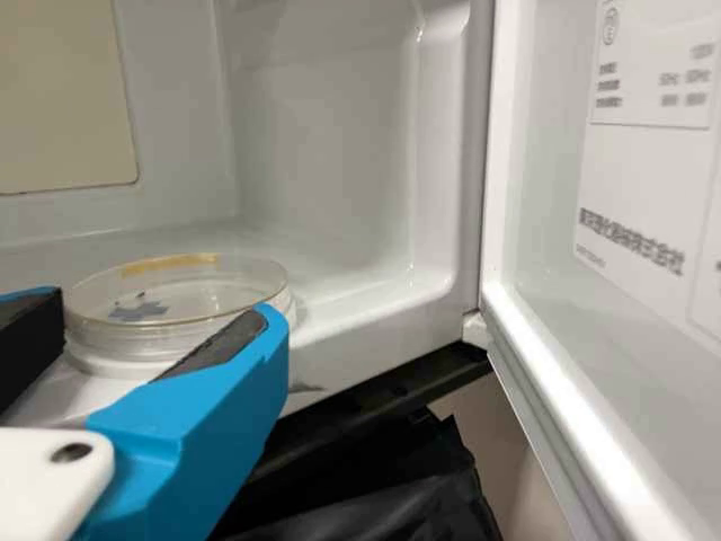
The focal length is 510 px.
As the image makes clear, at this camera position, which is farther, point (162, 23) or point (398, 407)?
point (162, 23)

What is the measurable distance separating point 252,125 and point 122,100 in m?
0.095

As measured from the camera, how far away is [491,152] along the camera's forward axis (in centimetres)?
21.7

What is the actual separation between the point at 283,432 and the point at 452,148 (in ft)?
0.510

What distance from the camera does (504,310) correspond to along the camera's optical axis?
214 mm

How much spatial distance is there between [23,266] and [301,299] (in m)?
0.197

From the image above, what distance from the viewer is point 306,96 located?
335 mm

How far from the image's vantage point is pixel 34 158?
0.355 m

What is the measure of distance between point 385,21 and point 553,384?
201 millimetres

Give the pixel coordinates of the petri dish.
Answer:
[214, 294]

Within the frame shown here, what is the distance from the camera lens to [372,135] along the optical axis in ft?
0.957

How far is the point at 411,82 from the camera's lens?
0.259 metres

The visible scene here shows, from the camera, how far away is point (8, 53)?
0.330m

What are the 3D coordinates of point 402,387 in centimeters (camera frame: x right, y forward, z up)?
(2.3, 27.1, -6.3)

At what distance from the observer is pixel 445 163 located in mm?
253

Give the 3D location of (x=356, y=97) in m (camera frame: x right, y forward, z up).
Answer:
(-0.002, 0.296, 0.100)

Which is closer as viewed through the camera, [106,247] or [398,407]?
[398,407]
